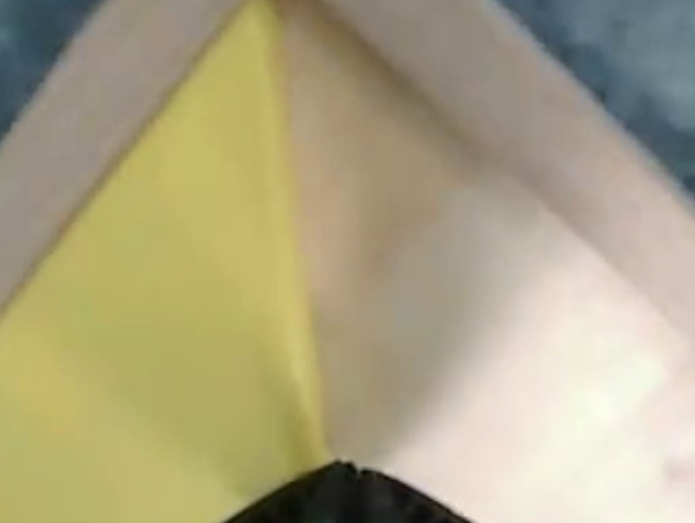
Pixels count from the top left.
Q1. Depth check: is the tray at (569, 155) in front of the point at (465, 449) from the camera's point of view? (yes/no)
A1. Yes.

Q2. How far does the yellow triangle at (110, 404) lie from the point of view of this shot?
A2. 11.5 centimeters.

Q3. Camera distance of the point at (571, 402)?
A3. 11.9 centimeters.

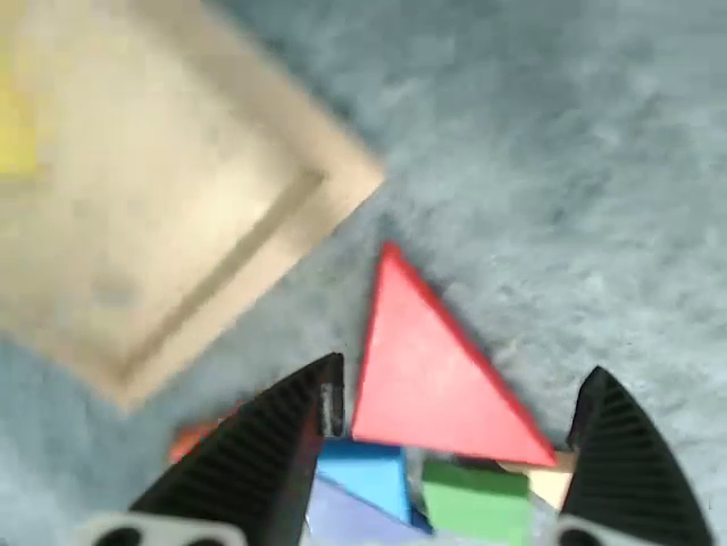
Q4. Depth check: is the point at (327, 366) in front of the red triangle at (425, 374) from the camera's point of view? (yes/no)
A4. Yes.

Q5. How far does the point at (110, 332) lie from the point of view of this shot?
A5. 16.0 centimeters.

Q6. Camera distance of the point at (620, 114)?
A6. 11.6 centimeters.

